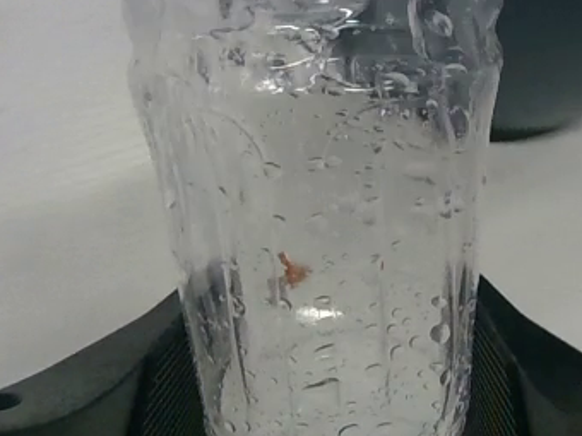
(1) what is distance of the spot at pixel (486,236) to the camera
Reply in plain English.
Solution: The spot at pixel (486,236) sits 33.2 cm from the camera.
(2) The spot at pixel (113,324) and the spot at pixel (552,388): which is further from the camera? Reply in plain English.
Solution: Between the spot at pixel (113,324) and the spot at pixel (552,388), the greater distance from the camera belongs to the spot at pixel (113,324).
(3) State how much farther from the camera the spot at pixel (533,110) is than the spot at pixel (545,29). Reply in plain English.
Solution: Depth-wise, the spot at pixel (533,110) exceeds the spot at pixel (545,29) by 7.2 cm.
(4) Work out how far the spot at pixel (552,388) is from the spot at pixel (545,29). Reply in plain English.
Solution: As the crow flies, the spot at pixel (552,388) to the spot at pixel (545,29) is 16.9 cm.
